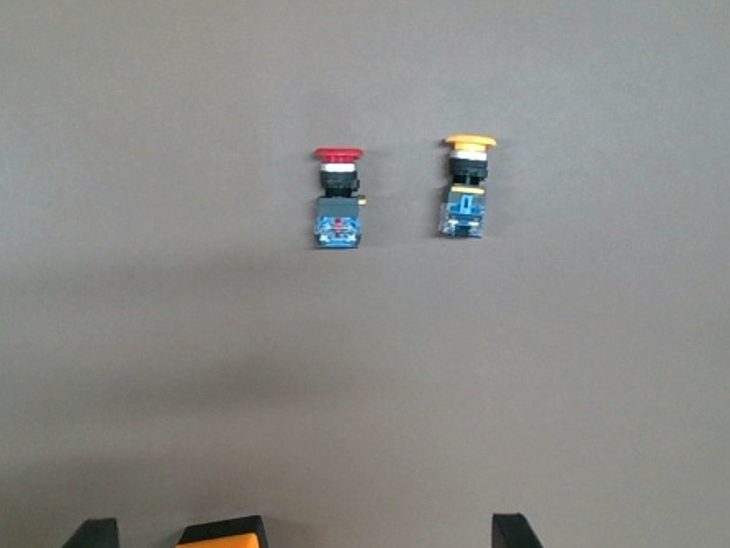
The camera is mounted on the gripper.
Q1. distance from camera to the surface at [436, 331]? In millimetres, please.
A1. 532 mm

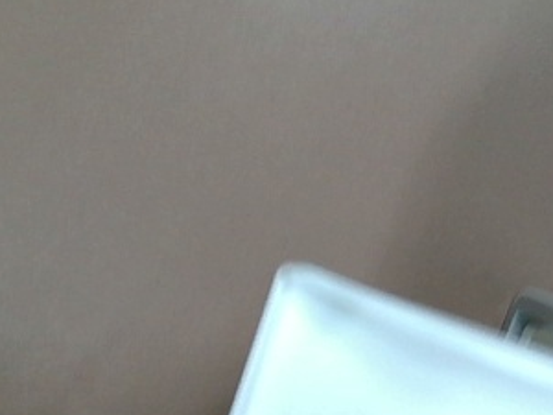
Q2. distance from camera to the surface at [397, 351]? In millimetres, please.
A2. 245 mm

